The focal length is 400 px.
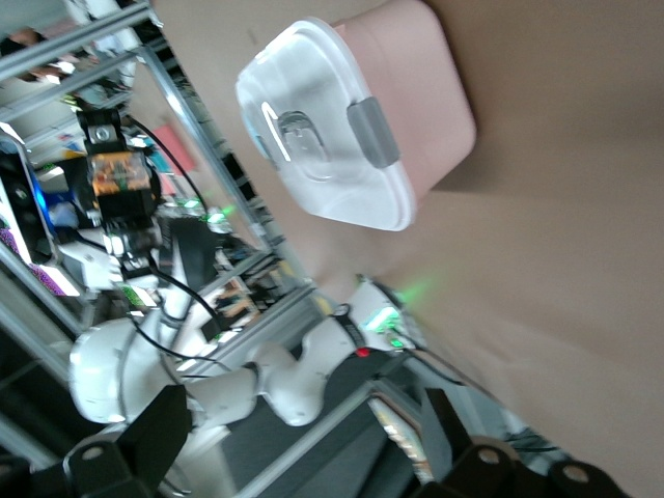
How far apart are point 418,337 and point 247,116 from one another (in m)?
0.71

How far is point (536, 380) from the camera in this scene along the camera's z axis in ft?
2.28

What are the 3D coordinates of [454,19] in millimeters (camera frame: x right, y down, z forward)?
(123, -237, 407)

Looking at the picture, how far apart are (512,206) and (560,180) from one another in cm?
8.5

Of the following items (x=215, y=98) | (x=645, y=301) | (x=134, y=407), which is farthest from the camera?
(x=215, y=98)

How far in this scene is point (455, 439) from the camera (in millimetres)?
114

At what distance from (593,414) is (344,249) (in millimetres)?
676

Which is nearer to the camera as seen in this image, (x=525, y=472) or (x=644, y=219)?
(x=525, y=472)

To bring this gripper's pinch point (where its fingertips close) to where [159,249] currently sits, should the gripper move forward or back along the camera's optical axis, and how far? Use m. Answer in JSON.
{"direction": "forward", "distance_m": 0.230}

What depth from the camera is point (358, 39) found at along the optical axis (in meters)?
0.36

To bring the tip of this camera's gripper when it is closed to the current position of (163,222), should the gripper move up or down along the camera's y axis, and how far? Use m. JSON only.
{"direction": "up", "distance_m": 0.088}

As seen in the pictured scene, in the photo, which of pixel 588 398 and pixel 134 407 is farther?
pixel 588 398

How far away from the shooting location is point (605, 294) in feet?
1.50

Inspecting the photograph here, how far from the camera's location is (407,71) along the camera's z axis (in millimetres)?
394

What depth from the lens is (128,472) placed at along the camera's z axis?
0.10 m

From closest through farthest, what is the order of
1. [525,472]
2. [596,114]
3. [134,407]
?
[525,472]
[596,114]
[134,407]

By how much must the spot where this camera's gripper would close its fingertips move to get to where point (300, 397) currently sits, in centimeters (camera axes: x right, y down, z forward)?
(-6.7, 27.4, 74.4)

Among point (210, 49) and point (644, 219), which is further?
point (210, 49)

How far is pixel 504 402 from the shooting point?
855 mm

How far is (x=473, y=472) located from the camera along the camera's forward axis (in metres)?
0.10

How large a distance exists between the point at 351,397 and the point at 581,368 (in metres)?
1.54

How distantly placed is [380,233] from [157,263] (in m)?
0.55

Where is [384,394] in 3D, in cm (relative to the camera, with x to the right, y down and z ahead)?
(24.2, 70.2, 195.4)

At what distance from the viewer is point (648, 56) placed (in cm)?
29.6

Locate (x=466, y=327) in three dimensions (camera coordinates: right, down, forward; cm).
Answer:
(26.1, 15.2, 79.6)

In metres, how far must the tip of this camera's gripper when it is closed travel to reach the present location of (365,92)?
0.28

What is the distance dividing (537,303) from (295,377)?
57.1cm
